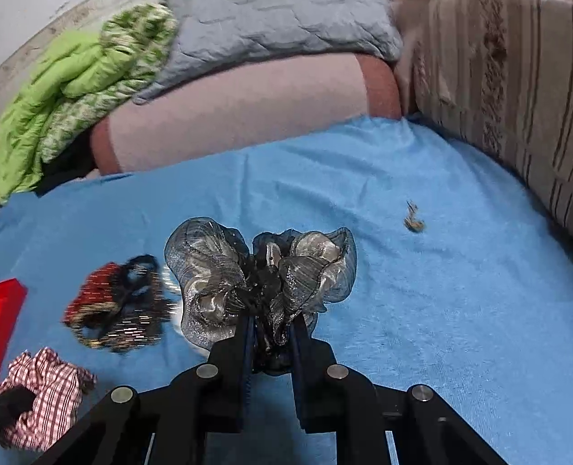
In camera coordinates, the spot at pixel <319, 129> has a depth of 60.4 centimetres.
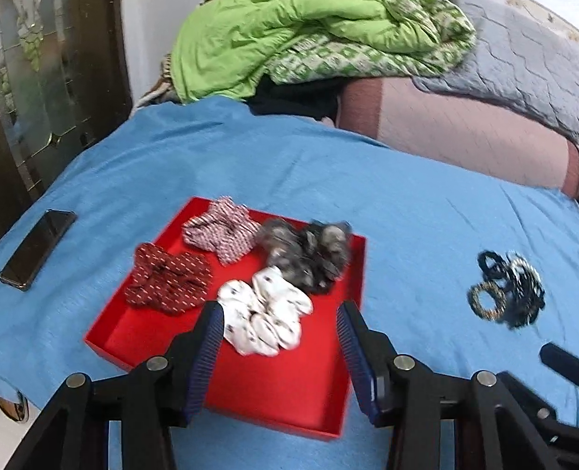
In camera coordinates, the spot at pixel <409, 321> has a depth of 29.3 centimetres.
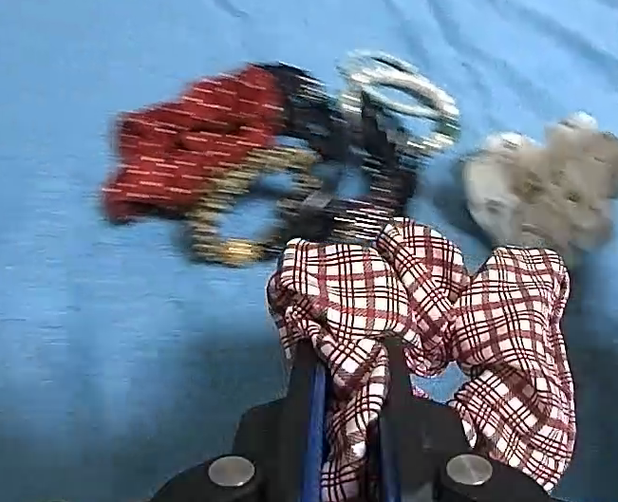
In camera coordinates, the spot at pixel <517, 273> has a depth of 13.3 centimetres.
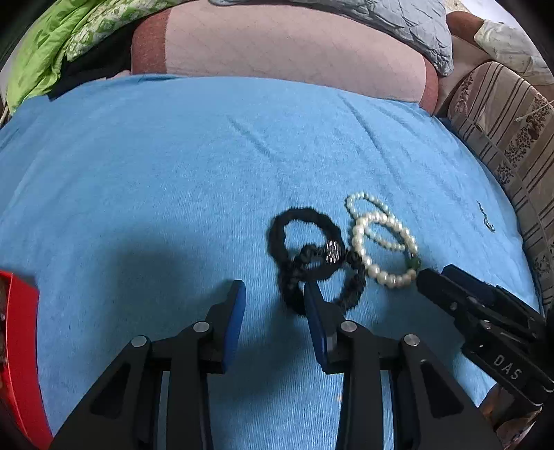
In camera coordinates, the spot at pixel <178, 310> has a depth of 11.2 centimetres.
